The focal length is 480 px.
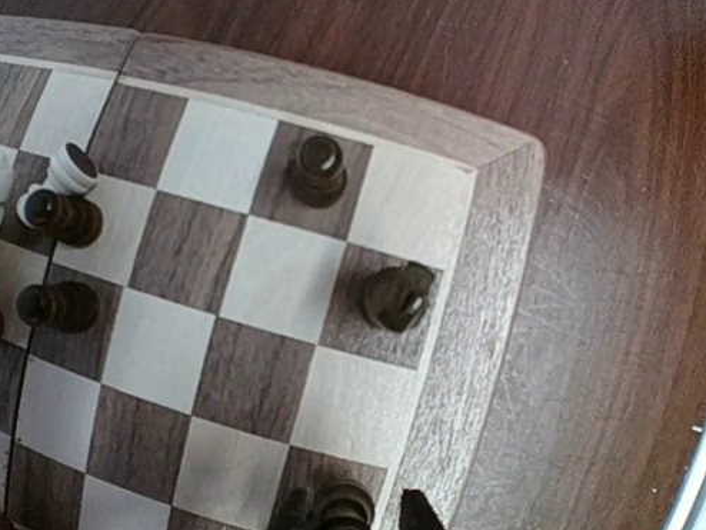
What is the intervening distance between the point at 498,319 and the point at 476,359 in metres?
0.014

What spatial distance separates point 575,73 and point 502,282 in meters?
0.105

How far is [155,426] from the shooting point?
0.424 ft

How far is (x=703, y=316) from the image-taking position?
171 mm

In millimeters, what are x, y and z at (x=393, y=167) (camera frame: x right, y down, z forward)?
(12, -29, 142)

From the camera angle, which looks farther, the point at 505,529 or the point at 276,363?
the point at 505,529

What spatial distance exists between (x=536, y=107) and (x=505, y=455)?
0.133 meters

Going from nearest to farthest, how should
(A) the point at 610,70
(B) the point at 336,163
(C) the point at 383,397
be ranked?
(B) the point at 336,163
(C) the point at 383,397
(A) the point at 610,70

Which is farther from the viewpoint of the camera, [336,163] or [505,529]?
[505,529]

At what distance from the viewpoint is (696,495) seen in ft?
0.532

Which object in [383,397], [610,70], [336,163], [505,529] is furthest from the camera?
[610,70]

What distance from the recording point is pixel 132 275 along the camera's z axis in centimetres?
13.3

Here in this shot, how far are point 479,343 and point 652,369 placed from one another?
0.090 meters

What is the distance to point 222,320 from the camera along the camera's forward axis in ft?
0.439

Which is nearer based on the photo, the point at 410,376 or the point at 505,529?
the point at 410,376

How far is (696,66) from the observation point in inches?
7.26

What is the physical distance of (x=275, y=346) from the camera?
134mm

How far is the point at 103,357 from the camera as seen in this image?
130 millimetres

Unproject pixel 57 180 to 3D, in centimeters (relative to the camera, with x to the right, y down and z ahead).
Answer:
(-8.6, -2.4, 12.1)

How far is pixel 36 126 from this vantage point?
0.444ft

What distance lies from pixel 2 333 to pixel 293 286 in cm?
9.6

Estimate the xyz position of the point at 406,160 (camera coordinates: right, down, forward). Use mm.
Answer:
(16, -31, 142)
